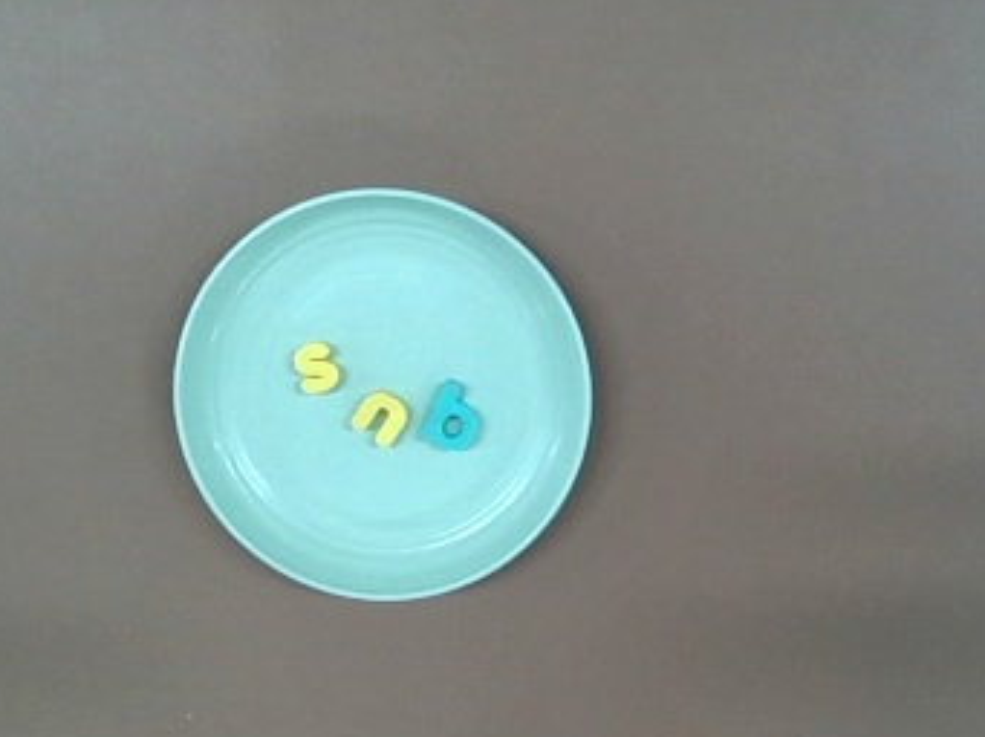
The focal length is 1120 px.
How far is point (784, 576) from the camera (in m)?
0.575
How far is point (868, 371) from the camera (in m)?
0.554
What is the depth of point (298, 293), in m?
0.542
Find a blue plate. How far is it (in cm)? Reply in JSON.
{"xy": [423, 296], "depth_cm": 54.3}
